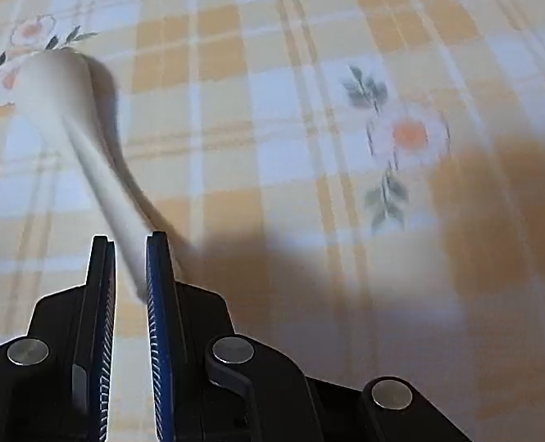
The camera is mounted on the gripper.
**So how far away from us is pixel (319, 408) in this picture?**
8.1 cm

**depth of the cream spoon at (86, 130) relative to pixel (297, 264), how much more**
3.3 cm

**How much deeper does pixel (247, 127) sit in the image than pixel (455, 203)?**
2.4 cm

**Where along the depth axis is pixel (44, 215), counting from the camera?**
17.0 cm

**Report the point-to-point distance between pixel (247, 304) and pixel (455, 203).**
7.3 cm

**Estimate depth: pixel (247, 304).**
14.9 cm

